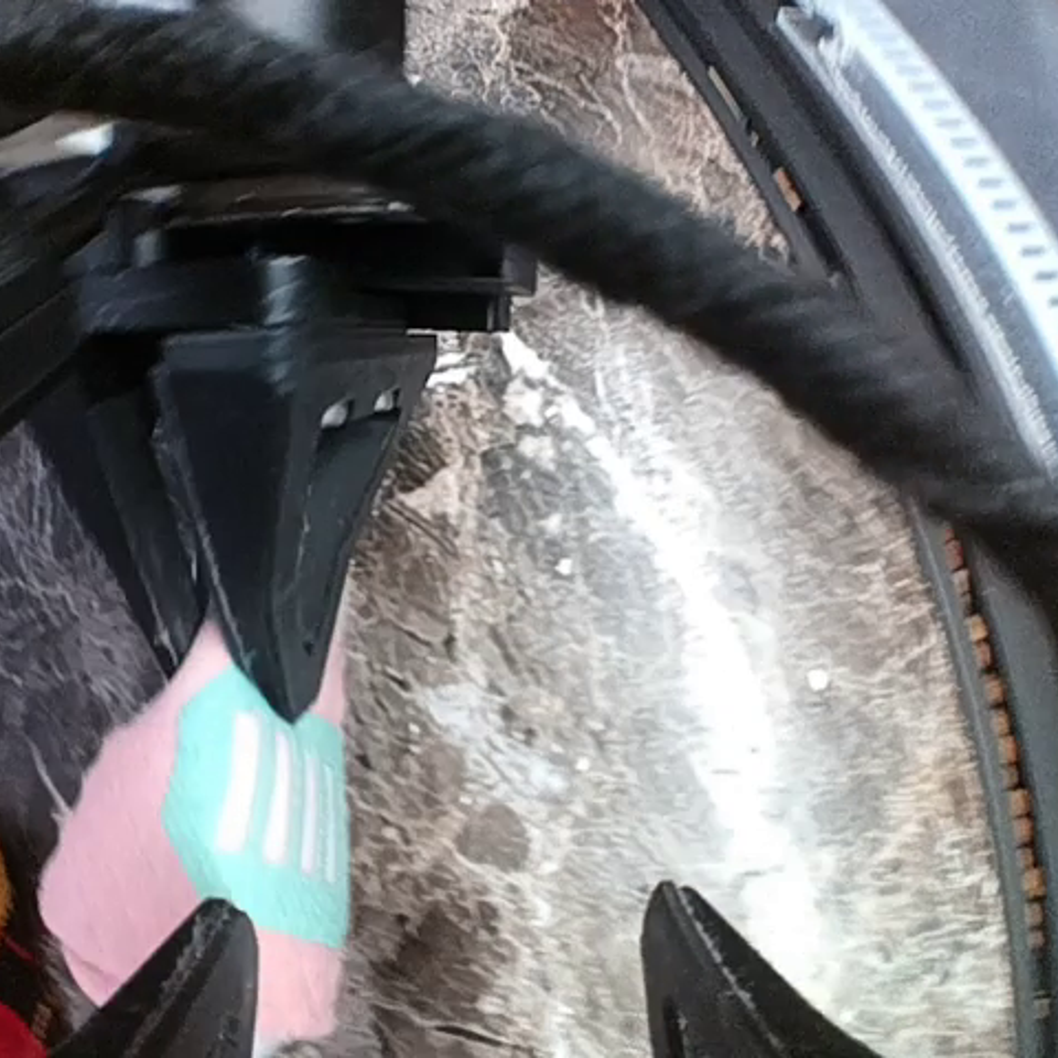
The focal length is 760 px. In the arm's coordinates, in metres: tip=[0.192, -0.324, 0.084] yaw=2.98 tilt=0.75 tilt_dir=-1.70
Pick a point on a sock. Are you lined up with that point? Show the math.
Sock: pixel (210, 799)
Spot straight below the gripper: (460, 873)
Offset right in the image ≈ -0.040 m
Offset up in the image ≈ 0.018 m
Image right, in the arm's axes = (cos(yaw), sin(yaw)) = (cos(2.98), sin(2.98)) = (-0.987, 0.161)
Image up, in the arm's axes = (-sin(yaw), cos(yaw)) = (-0.161, -0.987)
Move = offset right × image right + offset up × image up = -0.040 × (-0.987, 0.161) + 0.018 × (-0.161, -0.987) = (0.037, -0.024) m
Target = tip + move = (0.192, -0.324) + (0.037, -0.024) = (0.229, -0.348) m
Distance to move = √(0.037² + (-0.024)²) = 0.044 m
Lined up (within 0.02 m)? 0.044 ≥ 0.02, so no
